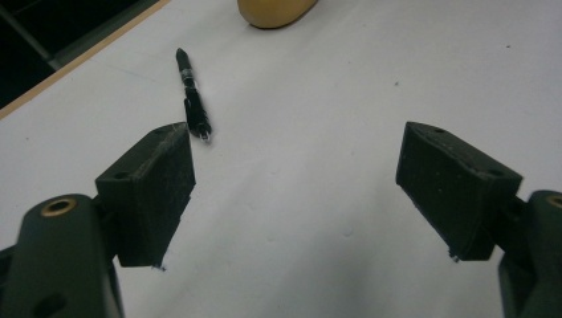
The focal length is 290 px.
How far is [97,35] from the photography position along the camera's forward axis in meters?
1.434

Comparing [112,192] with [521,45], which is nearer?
[112,192]

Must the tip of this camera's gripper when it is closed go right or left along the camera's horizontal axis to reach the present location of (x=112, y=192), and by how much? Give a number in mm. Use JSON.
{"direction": "left", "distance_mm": 47}

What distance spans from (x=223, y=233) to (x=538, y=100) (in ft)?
0.576

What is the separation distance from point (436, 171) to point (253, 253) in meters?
0.088

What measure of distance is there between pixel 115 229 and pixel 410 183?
3.66 inches

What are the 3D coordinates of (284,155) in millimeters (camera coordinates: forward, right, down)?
(169, 2, -2)

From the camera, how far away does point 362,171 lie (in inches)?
5.84

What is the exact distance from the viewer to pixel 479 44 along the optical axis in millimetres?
183

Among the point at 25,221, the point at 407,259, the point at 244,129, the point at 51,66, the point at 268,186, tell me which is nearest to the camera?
the point at 25,221

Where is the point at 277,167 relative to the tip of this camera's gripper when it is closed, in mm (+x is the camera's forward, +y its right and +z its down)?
(57, -7, 9)

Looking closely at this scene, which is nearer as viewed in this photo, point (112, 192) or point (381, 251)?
point (112, 192)

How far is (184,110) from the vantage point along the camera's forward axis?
0.214 meters

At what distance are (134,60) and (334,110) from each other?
0.249 metres

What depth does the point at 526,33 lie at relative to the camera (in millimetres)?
178

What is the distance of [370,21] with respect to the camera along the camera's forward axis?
0.767ft

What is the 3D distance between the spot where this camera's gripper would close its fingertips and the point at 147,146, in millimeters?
50

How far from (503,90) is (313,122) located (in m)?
0.105

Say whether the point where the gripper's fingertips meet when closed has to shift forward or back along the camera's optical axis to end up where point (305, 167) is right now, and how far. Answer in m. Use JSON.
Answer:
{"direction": "forward", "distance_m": 0.052}

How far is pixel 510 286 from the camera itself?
6.7 cm

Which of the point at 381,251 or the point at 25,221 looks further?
the point at 381,251

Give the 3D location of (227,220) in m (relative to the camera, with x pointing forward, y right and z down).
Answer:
(0.152, -0.029, 0.032)

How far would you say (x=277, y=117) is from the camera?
19.1cm

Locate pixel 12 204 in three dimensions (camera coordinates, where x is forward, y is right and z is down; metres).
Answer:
(0.210, -0.197, 0.033)

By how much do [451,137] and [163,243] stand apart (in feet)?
0.311

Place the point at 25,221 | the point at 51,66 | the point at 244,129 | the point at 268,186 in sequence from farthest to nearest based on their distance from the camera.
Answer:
the point at 51,66 > the point at 244,129 > the point at 268,186 > the point at 25,221

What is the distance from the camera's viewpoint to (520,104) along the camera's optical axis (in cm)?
14.8
